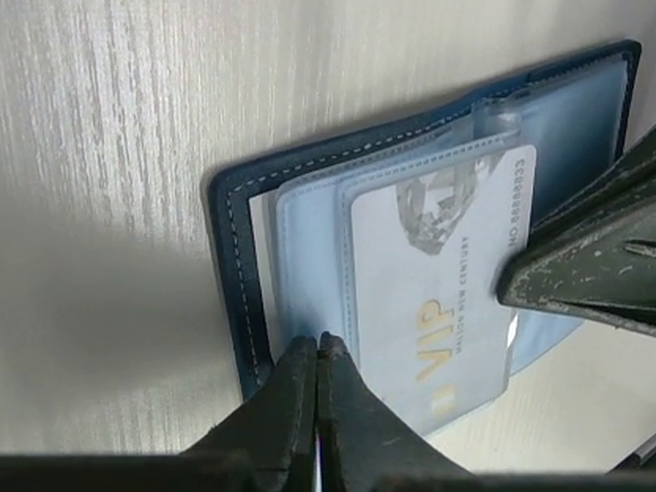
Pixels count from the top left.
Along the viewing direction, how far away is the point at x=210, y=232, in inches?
Approximately 4.9 in.
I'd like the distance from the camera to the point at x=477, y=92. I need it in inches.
Roughly 6.3 in.
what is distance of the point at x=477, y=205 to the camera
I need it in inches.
It's about 6.2 in away.
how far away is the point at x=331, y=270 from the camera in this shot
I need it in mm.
Maybe 139 mm.
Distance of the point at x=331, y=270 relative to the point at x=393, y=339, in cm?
Roughly 3.2 cm.
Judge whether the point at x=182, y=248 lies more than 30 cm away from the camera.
No.
